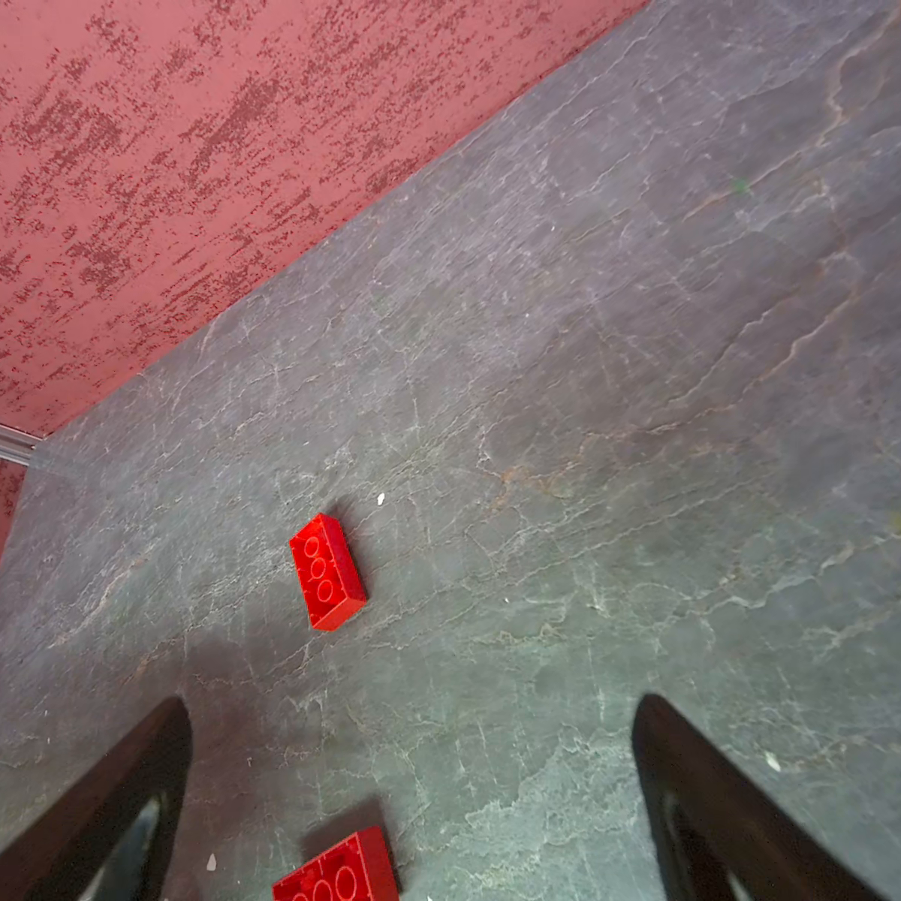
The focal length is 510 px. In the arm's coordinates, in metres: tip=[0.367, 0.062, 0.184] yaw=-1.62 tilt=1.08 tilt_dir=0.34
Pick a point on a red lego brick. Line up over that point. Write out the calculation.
Red lego brick: at (329, 580)
Where the gripper would land: (639, 732)
Gap right in the picture: about -0.165 m
Gap up in the picture: about 0.079 m
Picture right, in the arm's axes = (cos(yaw), sin(yaw)) = (cos(-1.62), sin(-1.62)) = (-0.049, -0.999)
Picture up, in the arm's axes = (-sin(yaw), cos(yaw)) = (0.999, -0.049)
Move = gap right * picture right + gap up * picture up = -0.165 * (-0.049, -0.999) + 0.079 * (0.999, -0.049) = (0.087, 0.161) m
Target = tip + move = (0.367, 0.062) + (0.087, 0.161) = (0.454, 0.223) m
Length of the move = sqrt(0.087^2 + 0.161^2) = 0.183 m
Lined up already (within 0.02 m)? 0.183 >= 0.02, so no
